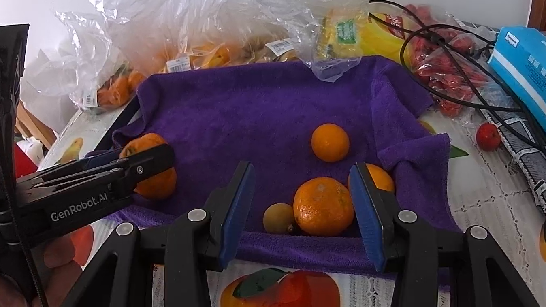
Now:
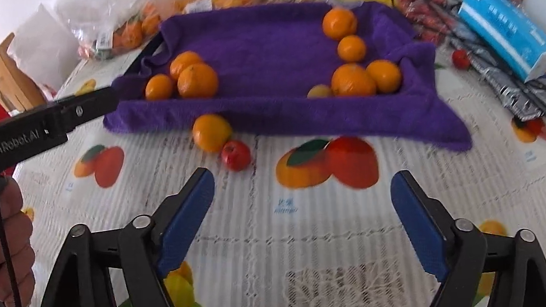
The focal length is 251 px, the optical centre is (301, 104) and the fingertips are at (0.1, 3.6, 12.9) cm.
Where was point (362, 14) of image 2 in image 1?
[361, 75]
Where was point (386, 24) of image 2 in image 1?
[388, 97]
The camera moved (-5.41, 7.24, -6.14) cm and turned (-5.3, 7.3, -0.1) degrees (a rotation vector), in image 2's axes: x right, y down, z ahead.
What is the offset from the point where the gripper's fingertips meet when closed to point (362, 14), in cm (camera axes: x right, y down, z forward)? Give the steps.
Match in image 1: (361, 75)
Lens distortion: too large to triangulate
Depth by eye ~ 32.5 cm
Right of the camera ~ 8.4 cm
Down from the camera ~ -12.6 cm
Offset = (right, down, depth) - fingertips = (8.4, -12.6, 32.5) - (0.1, 3.6, 12.9) = (8.3, -16.2, 19.6) cm
Between the fingers? no
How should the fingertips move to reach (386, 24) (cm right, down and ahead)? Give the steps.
Match in image 1: (388, 97)
Lens distortion: too large to triangulate
Depth by eye ~ 28.2 cm
Right of the camera ~ 10.3 cm
Down from the camera ~ -9.9 cm
Offset = (right, down, depth) - fingertips = (10.3, -9.9, 28.2) - (0.1, 3.6, 12.9) = (10.2, -13.5, 15.3) cm
Between the fingers? no
